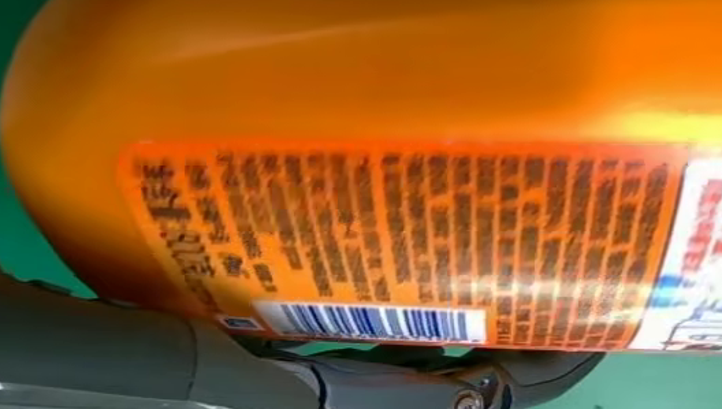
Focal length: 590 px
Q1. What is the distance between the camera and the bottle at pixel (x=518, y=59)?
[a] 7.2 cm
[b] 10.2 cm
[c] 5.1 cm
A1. a

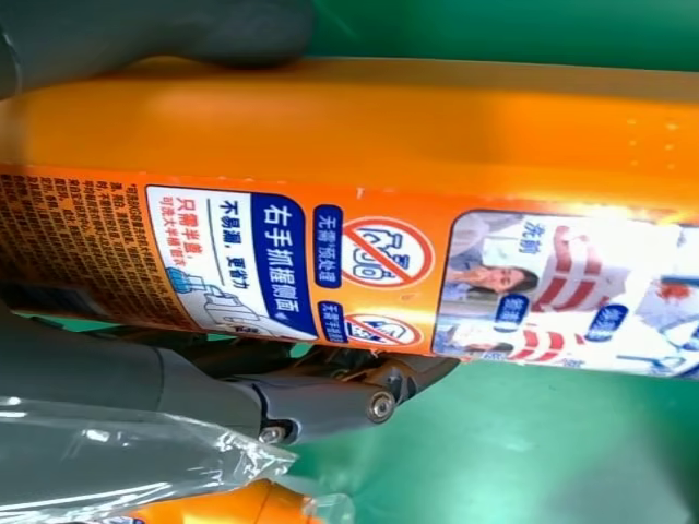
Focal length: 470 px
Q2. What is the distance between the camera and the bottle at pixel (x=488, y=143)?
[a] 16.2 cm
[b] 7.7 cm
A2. b

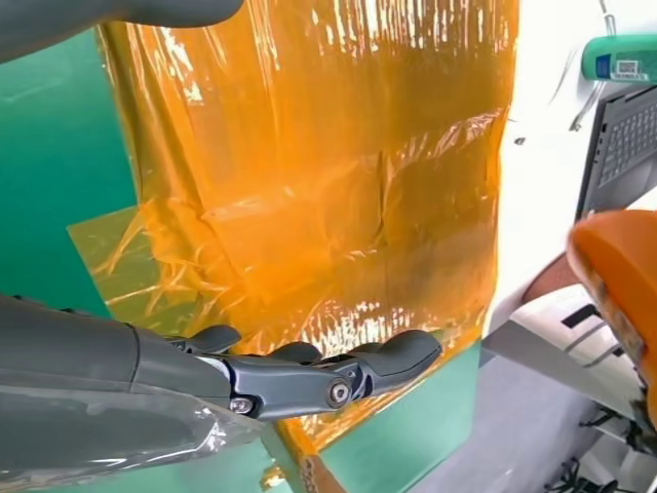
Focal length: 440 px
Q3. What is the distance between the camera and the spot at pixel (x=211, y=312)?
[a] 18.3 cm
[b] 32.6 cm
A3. b

